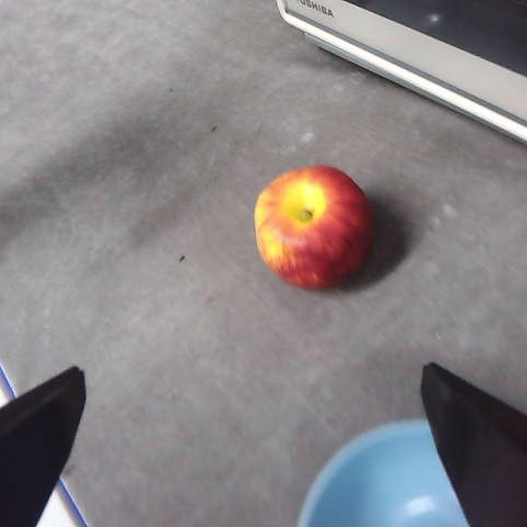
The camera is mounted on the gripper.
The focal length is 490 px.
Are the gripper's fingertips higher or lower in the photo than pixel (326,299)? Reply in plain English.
In the photo, the gripper's fingertips appear lower than pixel (326,299).
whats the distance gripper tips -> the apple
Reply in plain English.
About 17.6 centimetres from the apple.
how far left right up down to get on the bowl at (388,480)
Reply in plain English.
Needs 6.6 centimetres right and 11.9 centimetres down to point at the bowl.
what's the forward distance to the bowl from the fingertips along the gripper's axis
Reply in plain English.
The bowl is 8.7 centimetres ahead.
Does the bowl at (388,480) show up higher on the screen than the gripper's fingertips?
No.
